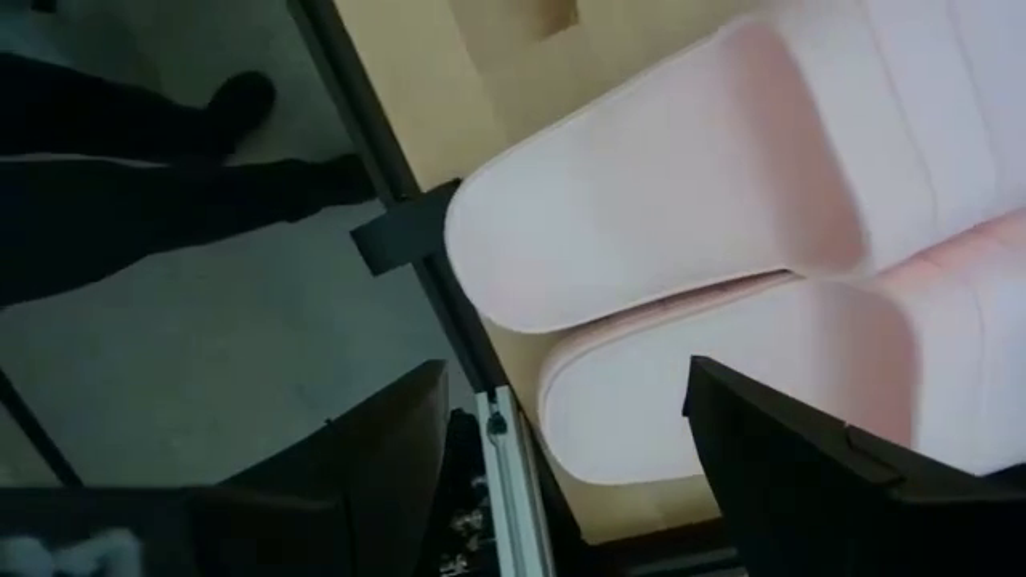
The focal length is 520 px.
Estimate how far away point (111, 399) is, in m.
1.221
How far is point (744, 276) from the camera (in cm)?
20.4
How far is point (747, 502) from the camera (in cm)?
8.2
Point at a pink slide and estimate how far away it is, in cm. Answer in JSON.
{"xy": [810, 146], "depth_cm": 16.5}
